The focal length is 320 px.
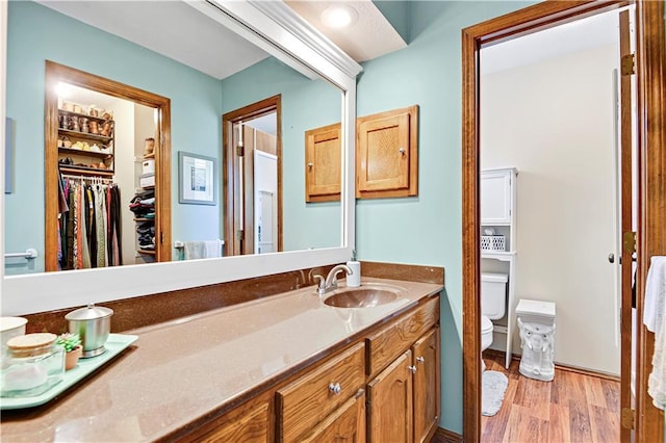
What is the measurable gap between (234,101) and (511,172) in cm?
233

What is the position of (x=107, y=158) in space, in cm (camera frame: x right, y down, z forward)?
(-67, -19, 95)

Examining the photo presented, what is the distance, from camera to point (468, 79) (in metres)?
1.61

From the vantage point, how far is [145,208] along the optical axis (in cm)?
104

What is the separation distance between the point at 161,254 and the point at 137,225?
0.12m

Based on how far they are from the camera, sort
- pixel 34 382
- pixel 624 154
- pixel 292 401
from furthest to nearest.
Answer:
pixel 624 154 > pixel 292 401 > pixel 34 382

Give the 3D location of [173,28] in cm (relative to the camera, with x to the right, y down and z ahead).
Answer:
(-56, -67, 111)

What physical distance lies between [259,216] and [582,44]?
2780mm

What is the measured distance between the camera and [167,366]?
0.72 m

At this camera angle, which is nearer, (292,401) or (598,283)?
(292,401)

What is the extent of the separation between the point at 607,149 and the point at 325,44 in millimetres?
2316

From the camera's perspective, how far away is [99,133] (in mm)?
931

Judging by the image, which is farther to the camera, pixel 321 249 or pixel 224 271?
pixel 321 249

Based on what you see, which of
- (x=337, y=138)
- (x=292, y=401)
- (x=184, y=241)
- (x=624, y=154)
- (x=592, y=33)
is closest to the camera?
(x=292, y=401)

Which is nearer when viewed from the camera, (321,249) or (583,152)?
(321,249)

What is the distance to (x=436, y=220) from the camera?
173 centimetres

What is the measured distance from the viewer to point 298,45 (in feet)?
5.13

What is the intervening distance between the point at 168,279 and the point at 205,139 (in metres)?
0.54

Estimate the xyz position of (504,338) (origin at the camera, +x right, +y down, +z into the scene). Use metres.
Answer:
(1.53, 1.05, 2.85)

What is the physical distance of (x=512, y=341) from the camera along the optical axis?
2.79 m

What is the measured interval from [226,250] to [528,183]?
8.55 ft

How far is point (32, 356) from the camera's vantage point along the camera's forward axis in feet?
1.83

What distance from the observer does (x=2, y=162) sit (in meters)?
0.75
